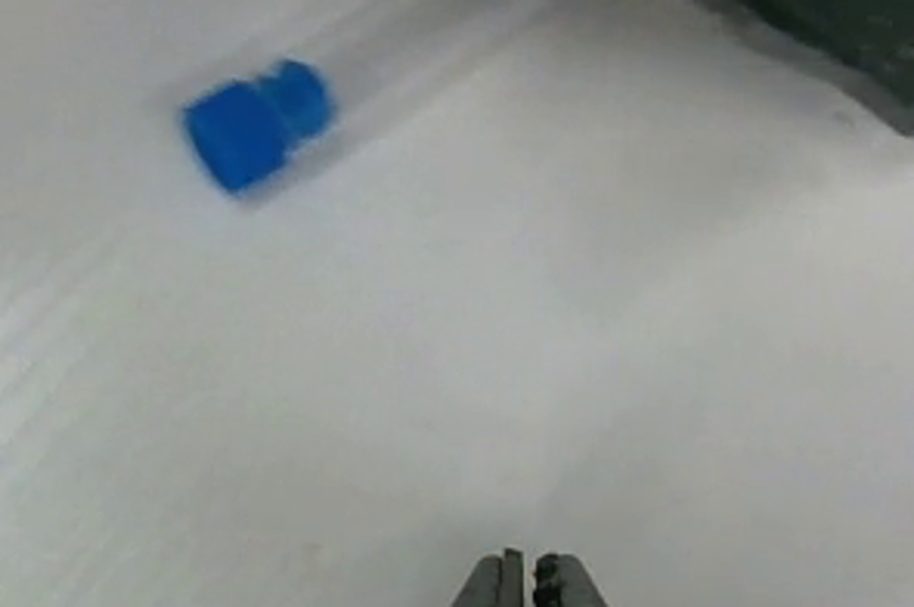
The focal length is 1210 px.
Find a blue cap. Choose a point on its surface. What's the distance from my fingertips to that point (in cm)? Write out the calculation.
Where the fingertips would meet: pixel (530, 577), depth: about 14.9 cm
Blue cap: pixel (246, 128), depth: about 15.1 cm
Forward = object depth - fingertip depth = 15.1 - 14.9 = 0.2 cm
Right of the fingertips: about -3.6 cm
Down from the fingertips: about -5.6 cm
Straight-line distance = sqrt(forward^2 + right^2 + down^2) = sqrt(0.2^2 + (-3.6)^2 + (-5.6)^2) = 6.7 cm
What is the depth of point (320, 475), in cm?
15.8
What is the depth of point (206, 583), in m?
0.152
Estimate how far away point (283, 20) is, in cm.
16.4
